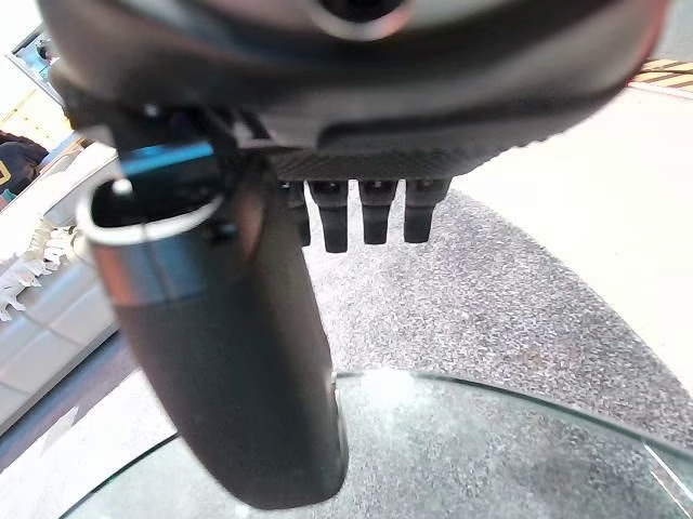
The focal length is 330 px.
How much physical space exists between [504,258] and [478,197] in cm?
16.6

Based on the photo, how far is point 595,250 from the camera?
0.429 metres

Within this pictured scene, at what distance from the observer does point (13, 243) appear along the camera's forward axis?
2.802ft

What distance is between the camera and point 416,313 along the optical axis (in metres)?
0.522

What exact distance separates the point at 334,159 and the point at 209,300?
0.034 m

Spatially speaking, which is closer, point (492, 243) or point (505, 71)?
point (505, 71)

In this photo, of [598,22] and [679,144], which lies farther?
[679,144]

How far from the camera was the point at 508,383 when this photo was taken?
1.248 ft

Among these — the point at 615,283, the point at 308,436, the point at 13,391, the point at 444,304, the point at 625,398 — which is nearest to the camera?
the point at 308,436

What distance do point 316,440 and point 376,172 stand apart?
5.9 centimetres

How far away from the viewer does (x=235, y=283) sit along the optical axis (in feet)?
0.170

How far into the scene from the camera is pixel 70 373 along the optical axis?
103.8 centimetres

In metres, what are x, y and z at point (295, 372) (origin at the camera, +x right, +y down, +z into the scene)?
(-0.010, 0.020, 0.063)

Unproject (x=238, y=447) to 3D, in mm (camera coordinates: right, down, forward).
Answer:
(-21, 35, 64)

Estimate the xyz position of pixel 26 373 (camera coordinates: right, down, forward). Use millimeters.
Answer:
(-897, 290, 906)

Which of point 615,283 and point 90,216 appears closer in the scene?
point 90,216

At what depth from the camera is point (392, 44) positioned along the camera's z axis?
0.043 m

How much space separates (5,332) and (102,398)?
0.987 feet

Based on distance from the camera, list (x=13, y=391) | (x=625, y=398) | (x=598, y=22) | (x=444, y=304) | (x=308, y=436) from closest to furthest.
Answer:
(x=598, y=22) < (x=308, y=436) < (x=625, y=398) < (x=444, y=304) < (x=13, y=391)

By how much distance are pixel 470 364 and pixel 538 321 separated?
0.332 feet

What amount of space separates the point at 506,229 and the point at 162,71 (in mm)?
563

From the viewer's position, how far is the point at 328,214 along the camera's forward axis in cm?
13.3

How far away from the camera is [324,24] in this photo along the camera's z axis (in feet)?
0.137
